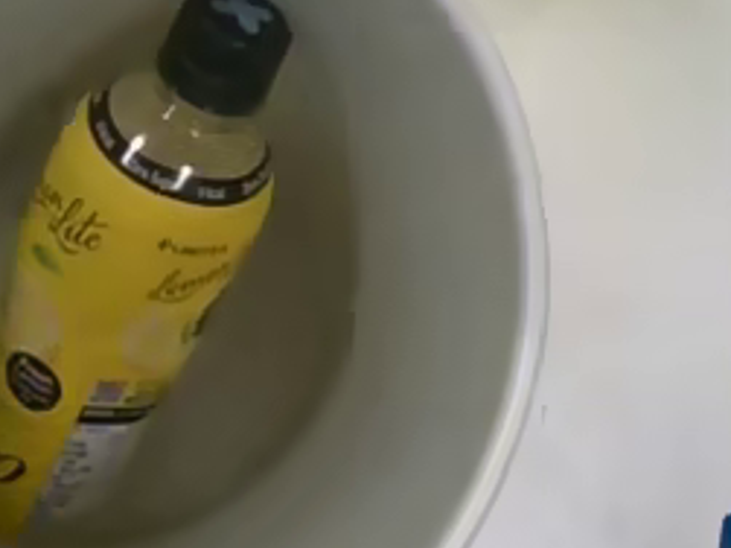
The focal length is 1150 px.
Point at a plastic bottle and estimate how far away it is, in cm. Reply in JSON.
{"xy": [135, 263], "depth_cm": 31.8}
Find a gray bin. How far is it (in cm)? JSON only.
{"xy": [487, 249], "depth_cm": 25.8}
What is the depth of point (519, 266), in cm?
23.9
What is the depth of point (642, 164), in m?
0.487
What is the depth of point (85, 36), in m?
0.350
